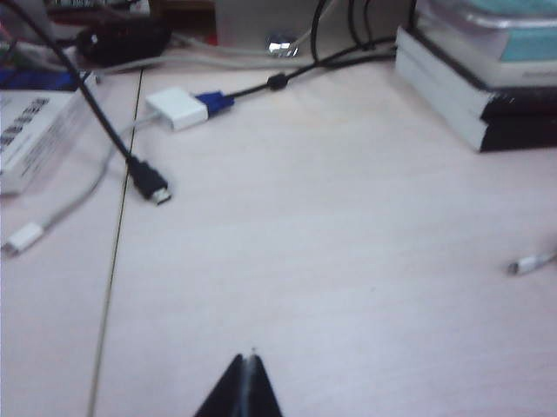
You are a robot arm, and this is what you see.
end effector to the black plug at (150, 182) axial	218 millimetres
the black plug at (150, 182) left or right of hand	left
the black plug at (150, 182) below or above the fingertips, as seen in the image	above
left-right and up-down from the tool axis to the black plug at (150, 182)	left by 100 millimetres, down by 54 millimetres
